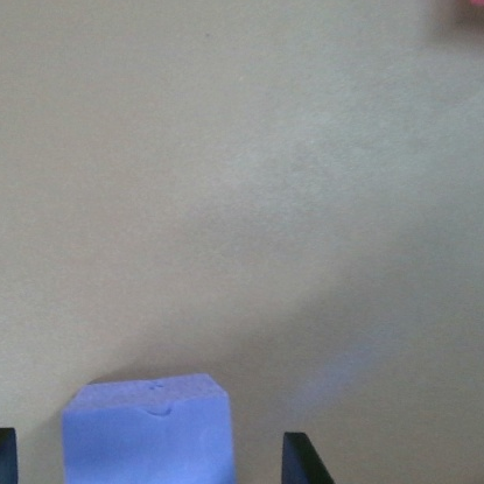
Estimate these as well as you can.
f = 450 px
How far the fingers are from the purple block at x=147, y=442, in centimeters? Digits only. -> 1.2
